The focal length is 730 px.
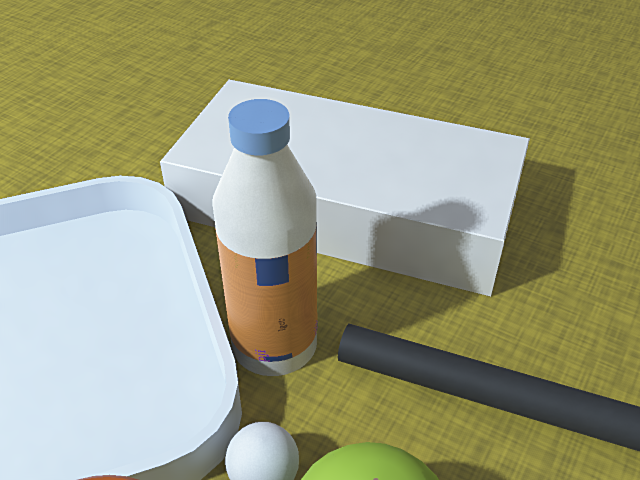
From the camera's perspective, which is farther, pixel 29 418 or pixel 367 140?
pixel 367 140

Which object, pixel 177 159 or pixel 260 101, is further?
pixel 177 159

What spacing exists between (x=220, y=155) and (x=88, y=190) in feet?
0.345

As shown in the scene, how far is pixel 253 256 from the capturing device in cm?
38.6

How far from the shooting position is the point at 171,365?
1.513 ft

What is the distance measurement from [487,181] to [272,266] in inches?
7.72

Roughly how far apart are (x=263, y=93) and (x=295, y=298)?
23.7 centimetres

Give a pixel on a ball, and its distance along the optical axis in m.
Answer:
[262,453], 0.377 m

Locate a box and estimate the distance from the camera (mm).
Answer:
(374,183), 511 mm

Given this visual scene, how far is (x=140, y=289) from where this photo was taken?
20.00 inches

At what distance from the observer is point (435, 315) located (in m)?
0.495

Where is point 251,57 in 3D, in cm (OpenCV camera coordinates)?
(-7.0, -18.6, 74.3)

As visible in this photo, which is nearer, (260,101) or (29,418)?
(260,101)

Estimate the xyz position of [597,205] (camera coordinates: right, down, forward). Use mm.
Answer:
(220, -27, 577)

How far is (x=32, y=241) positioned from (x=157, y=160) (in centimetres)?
12.8

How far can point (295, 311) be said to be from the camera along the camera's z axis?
1.388ft

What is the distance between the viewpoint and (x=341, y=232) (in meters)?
0.515

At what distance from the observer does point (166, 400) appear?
442 mm

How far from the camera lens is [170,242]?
0.542 metres
